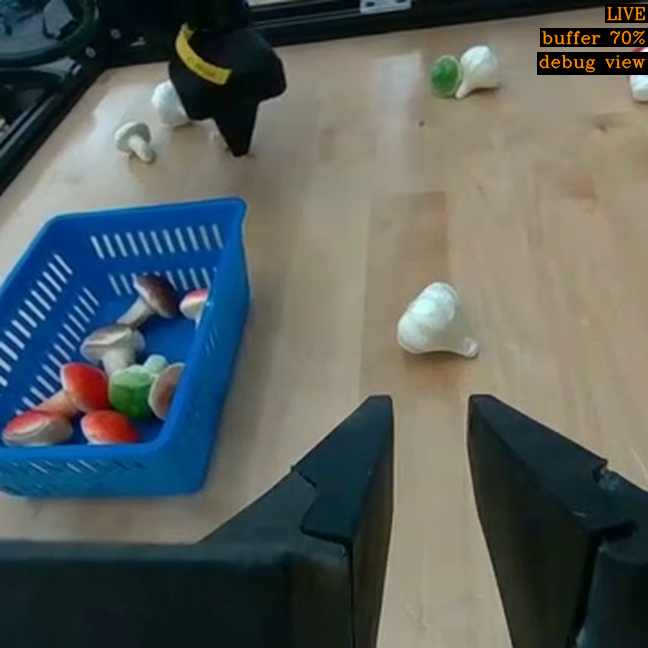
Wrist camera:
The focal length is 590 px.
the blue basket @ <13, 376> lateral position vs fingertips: 7 inches to the left
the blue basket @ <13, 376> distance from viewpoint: 11 inches
